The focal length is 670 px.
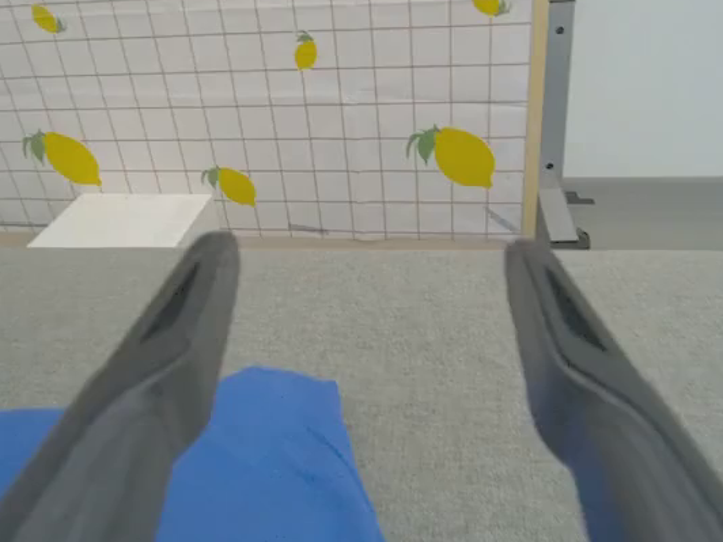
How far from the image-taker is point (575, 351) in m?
0.087

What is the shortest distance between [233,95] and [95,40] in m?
0.201

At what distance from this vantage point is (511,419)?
315 millimetres

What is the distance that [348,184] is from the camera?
37.50 inches

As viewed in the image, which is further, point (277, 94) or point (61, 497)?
point (277, 94)

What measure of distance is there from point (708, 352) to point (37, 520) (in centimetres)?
34.6

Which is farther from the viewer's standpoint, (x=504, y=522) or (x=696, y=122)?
(x=696, y=122)

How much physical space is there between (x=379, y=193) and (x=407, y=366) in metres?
0.623

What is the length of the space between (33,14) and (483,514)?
890 millimetres

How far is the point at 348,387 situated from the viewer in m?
0.338

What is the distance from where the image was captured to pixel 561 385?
8.6 centimetres

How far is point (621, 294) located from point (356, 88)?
0.558m

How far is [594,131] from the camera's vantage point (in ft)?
3.418

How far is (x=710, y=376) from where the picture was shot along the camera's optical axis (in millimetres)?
331

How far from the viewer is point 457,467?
29.4 centimetres

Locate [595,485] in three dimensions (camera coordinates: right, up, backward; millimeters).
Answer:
(25, -23, -76)

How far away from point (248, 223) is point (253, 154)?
0.387ft

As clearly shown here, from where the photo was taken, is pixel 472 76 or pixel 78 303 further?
pixel 472 76

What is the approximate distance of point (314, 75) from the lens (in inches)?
34.10

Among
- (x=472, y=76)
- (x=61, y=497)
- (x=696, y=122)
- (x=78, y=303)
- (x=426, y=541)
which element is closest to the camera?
(x=61, y=497)

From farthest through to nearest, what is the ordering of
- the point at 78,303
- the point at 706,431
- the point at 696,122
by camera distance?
the point at 696,122 > the point at 78,303 > the point at 706,431

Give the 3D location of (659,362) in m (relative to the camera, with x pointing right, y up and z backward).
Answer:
(0.148, -0.044, -0.341)

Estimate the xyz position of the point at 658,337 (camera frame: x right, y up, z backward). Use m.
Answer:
(0.155, -0.034, -0.359)
